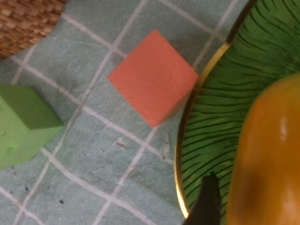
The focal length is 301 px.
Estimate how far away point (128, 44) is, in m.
0.192
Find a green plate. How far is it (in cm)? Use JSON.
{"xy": [266, 40], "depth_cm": 15.8}
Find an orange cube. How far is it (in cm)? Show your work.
Location: (153, 76)
Edge pixels: (130, 103), (180, 55)
Span in the image = sqrt((180 - 130)**2 + (103 - 55)**2) = 69 px
Physical span ~ 3.6 cm
Depth = focal length * physical span / span in the image = 301 * 3.6 / 69 = 15.7 cm
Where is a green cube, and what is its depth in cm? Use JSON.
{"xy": [7, 127], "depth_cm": 16.5}
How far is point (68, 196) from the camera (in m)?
0.203
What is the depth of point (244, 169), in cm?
13.0
